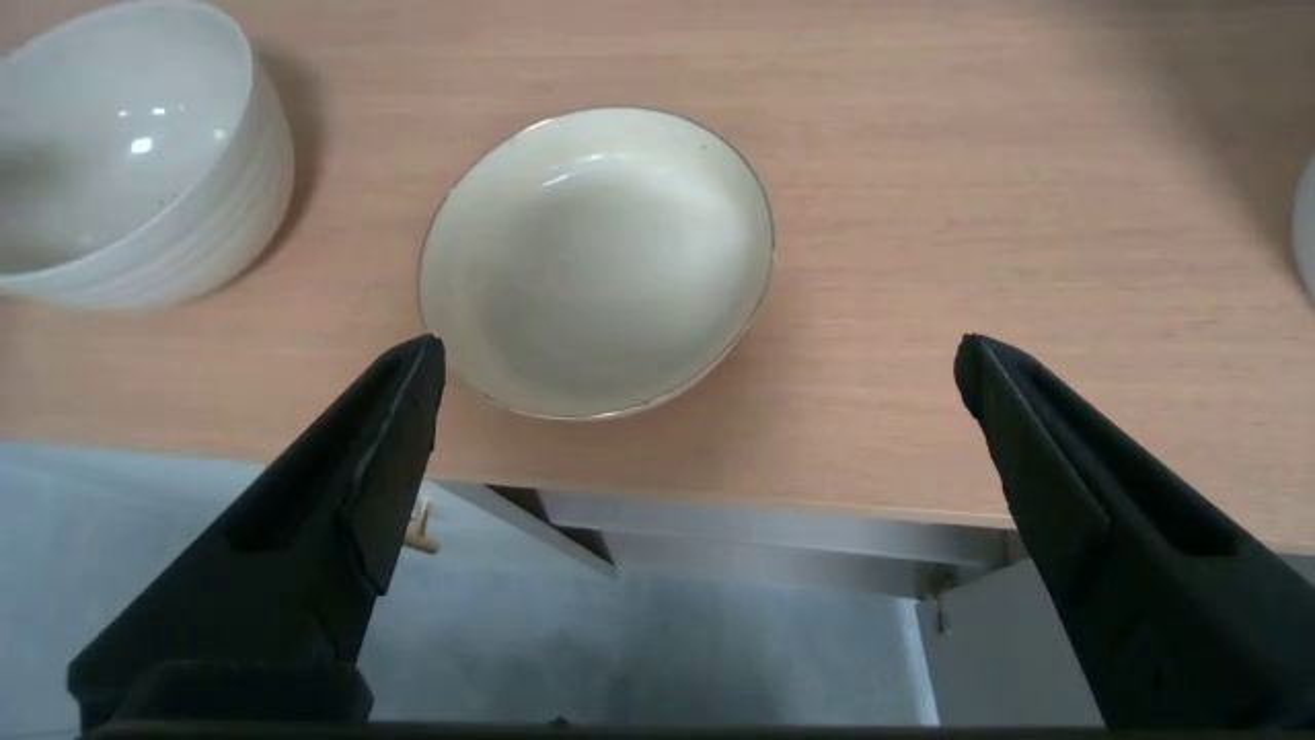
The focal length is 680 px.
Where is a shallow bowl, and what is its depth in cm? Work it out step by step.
Location: (598, 264)
Endpoints: (420, 264), (771, 264)
Apparent size = 771 - 420 = 351 px
Real size ≈ 14.0 cm
Distance from the camera = focal length × real size / apparent size = 680 × 14.0 / 351 = 27.1 cm
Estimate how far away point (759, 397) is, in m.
0.249
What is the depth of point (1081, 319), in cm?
24.7
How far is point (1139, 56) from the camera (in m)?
0.300
